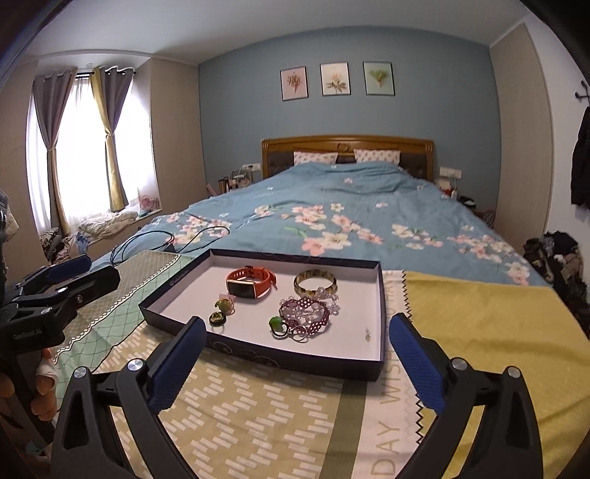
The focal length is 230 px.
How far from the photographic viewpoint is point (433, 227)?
0.812 m

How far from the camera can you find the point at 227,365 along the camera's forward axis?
0.685ft

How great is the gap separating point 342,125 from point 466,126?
1367mm

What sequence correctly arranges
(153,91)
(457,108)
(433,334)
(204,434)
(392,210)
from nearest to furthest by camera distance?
(204,434), (433,334), (392,210), (457,108), (153,91)

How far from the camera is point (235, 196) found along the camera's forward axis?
1.385 m

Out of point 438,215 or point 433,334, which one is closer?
point 433,334

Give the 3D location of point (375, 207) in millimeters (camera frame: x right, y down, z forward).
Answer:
(388, -230, 1040)

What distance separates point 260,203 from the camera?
1.084 metres

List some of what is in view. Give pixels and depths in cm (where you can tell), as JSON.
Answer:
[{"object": "gold bangle", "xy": [314, 282]}, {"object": "green-stone ring", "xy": [276, 323]}, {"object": "dark shallow box tray", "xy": [380, 306]}, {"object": "orange smartwatch", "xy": [250, 282]}, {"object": "yellow cloth", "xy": [479, 324], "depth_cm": 21.1}]

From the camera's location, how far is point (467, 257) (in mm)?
542

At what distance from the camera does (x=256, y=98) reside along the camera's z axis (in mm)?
2167

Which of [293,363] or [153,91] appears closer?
[293,363]

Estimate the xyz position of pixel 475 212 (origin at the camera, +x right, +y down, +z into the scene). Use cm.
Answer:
(187.1, -44.8, 179.3)

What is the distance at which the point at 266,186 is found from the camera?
5.496 ft

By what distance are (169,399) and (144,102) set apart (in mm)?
2955

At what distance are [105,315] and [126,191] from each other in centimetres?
255.5

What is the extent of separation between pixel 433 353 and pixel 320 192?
1.167 metres

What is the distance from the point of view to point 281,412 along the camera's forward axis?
6.32 inches
